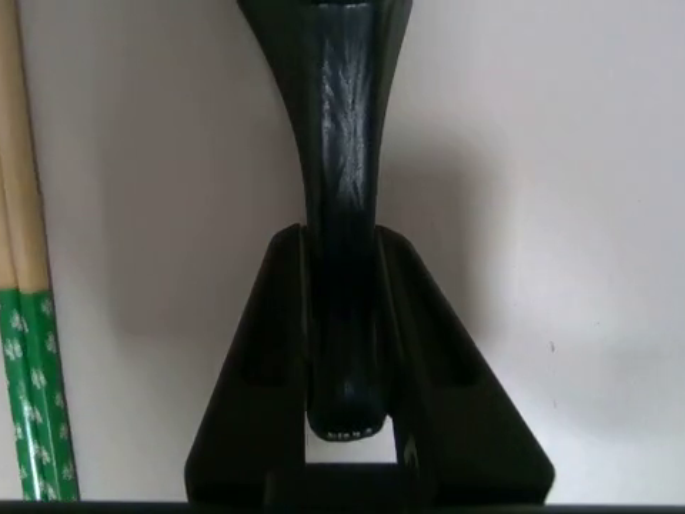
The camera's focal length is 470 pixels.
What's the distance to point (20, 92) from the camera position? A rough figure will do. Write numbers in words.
one hundred fifteen millimetres

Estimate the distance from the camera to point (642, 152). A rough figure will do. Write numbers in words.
one hundred thirty-four millimetres

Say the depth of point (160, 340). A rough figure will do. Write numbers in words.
one hundred thirty-four millimetres

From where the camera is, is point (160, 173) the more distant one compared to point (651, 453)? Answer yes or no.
no

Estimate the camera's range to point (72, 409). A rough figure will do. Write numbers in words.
one hundred thirty-five millimetres

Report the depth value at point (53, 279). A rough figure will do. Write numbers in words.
one hundred twenty-seven millimetres

